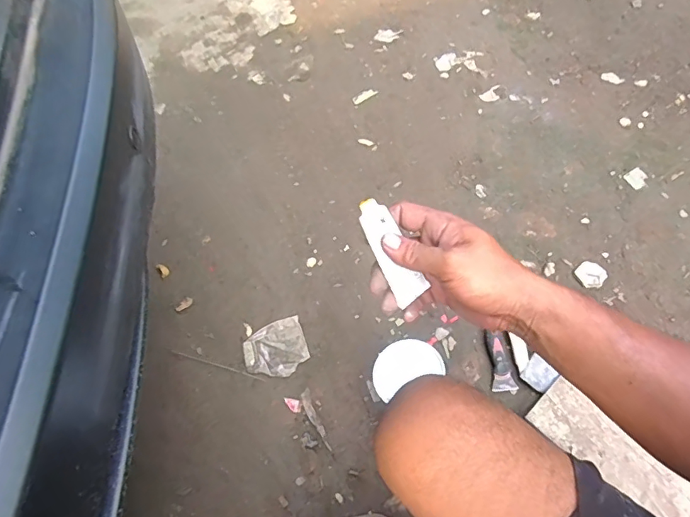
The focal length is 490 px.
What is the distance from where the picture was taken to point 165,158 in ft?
4.198

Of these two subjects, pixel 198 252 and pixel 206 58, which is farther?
pixel 206 58

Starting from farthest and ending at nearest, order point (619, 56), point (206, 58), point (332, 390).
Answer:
point (206, 58) → point (619, 56) → point (332, 390)

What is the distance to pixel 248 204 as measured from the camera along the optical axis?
3.822 feet

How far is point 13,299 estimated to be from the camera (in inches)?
15.63

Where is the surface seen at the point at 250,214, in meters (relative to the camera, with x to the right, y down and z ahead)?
(-0.208, -0.098, 1.153)

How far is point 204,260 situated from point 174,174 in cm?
26.0

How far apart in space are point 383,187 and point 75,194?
0.783 metres

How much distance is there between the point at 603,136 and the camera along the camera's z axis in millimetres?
1138

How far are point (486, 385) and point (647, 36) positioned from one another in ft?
3.702

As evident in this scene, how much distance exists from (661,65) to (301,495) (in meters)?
1.362

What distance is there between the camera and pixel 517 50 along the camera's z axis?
133.4 cm

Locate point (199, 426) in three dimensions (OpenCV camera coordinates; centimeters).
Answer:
(-26.3, 31.1, 92.8)

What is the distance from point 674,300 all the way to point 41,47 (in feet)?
3.452

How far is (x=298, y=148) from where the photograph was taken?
4.045ft

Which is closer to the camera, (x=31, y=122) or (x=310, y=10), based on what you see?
(x=31, y=122)

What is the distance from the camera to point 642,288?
0.919 m

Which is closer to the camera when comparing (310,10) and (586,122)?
(586,122)

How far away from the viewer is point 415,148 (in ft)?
3.954

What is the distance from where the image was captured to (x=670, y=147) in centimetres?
110.0

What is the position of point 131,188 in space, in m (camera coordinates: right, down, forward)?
(-0.211, -0.069, 0.529)

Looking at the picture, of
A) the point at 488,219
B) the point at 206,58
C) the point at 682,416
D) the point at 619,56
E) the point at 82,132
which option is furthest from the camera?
the point at 206,58

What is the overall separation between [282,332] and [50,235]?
0.607 m
